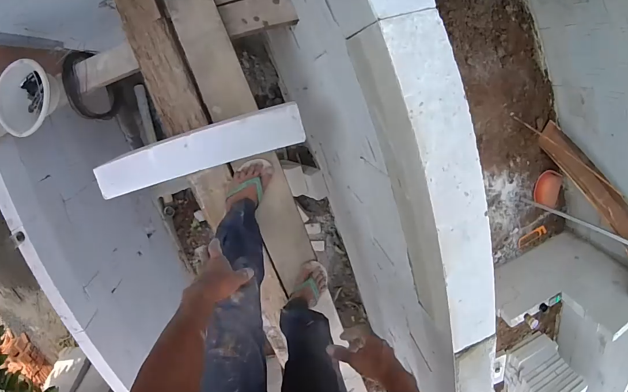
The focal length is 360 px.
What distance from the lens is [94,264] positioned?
1664 millimetres

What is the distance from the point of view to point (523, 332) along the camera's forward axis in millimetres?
3844

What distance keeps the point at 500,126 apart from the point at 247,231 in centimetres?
292.4

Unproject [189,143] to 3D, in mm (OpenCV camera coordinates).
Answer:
(-313, -136, 858)

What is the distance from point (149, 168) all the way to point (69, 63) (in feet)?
1.968

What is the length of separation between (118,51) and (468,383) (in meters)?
1.428

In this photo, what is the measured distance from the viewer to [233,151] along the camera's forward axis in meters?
0.880

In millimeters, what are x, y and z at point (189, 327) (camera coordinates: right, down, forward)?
(-166, 176, 433)

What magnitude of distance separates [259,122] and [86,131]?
146.7 cm

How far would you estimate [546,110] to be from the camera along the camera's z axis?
3037mm

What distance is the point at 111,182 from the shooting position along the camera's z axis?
0.860 meters

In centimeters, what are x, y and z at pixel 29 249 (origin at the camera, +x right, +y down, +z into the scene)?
(-126.2, 22.3, 119.8)

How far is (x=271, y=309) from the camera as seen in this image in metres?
1.230

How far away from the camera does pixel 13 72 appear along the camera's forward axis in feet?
2.728

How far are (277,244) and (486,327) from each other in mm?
726

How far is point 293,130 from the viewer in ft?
2.940

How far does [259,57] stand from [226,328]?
273.3cm

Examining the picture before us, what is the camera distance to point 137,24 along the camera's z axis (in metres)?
0.911
